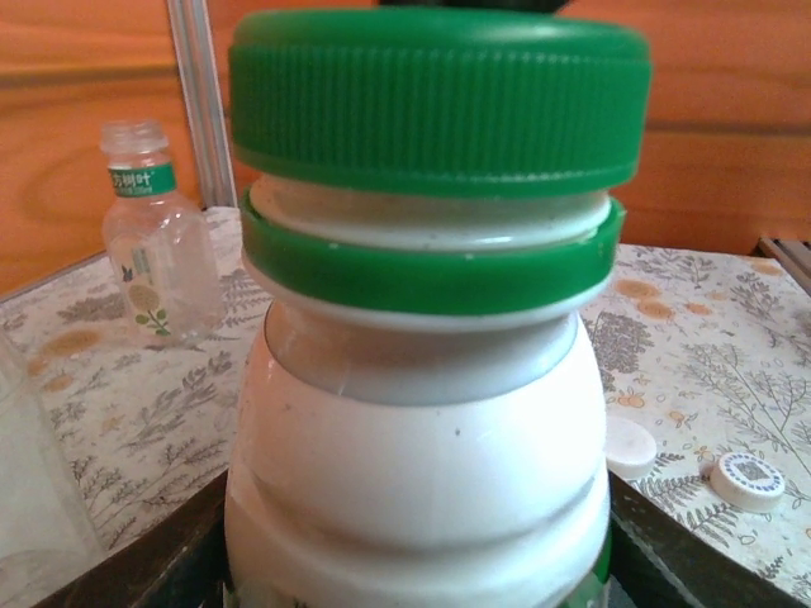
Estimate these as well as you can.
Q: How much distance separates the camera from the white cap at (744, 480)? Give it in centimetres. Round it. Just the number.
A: 24
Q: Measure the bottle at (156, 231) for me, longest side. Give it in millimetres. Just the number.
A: 160
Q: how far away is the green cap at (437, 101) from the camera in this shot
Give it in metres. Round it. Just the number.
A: 0.04
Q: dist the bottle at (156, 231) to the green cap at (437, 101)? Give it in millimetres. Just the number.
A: 343
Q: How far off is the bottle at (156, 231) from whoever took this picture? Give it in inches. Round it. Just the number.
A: 13
